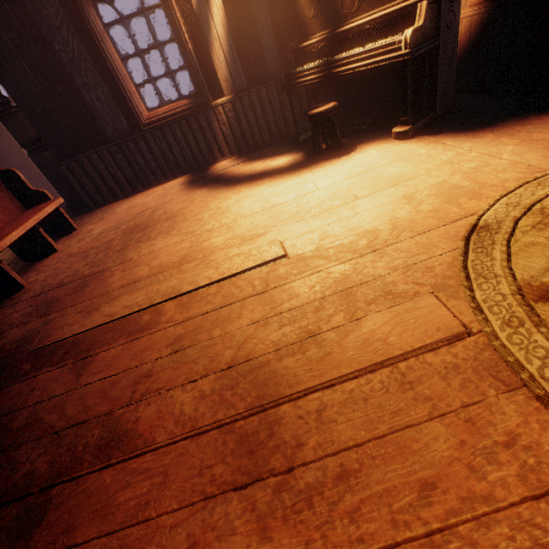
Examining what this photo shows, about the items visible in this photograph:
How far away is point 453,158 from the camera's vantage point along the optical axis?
7.73ft

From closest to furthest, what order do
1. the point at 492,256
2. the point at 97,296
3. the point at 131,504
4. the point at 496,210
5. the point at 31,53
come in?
the point at 131,504, the point at 492,256, the point at 496,210, the point at 97,296, the point at 31,53

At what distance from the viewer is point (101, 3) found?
2574 inches

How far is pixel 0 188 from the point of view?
3.55 m

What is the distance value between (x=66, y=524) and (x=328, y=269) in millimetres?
1624

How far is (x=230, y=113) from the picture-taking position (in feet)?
14.8

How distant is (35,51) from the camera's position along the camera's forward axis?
3.72m

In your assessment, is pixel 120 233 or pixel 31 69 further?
pixel 31 69

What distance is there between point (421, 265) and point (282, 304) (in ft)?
2.61

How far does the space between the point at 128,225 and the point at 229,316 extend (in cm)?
275

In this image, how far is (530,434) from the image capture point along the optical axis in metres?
0.83

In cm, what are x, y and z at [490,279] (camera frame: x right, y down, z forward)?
(101, 2, 129)

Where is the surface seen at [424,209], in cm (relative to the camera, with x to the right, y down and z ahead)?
(104, -45, 190)

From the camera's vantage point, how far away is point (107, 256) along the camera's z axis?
2986mm

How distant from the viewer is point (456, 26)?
2.89 metres

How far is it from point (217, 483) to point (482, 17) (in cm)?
506

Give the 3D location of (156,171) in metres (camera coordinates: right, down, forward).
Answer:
(-2.06, -1.79, 4.79)

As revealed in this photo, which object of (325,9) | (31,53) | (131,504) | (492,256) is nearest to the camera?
(131,504)

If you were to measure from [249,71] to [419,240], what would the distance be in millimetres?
4152

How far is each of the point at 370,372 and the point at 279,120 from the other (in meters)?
4.71

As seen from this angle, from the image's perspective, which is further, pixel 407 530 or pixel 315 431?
pixel 315 431

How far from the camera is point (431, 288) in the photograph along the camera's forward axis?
1.36 metres

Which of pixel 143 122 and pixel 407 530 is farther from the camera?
pixel 143 122
